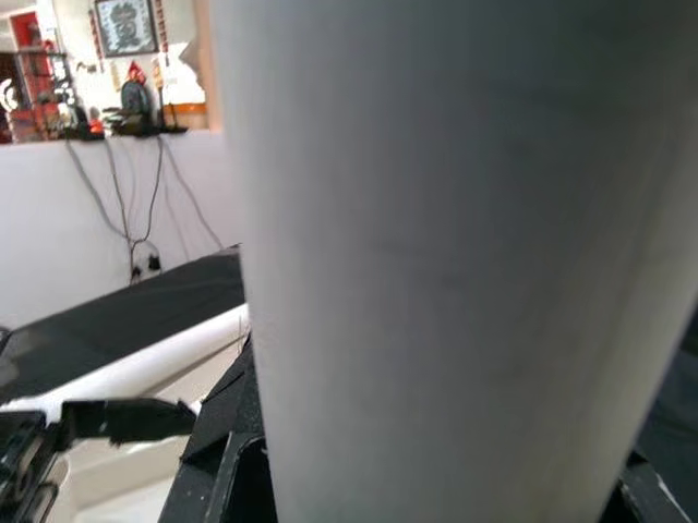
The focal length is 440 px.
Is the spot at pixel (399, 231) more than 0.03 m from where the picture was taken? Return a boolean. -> True
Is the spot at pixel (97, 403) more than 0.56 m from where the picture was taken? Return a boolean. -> False
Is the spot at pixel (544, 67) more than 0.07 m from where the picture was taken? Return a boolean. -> False
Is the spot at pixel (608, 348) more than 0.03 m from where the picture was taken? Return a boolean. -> True
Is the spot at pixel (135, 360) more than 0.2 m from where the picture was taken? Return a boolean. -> True
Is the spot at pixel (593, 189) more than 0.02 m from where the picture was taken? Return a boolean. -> True
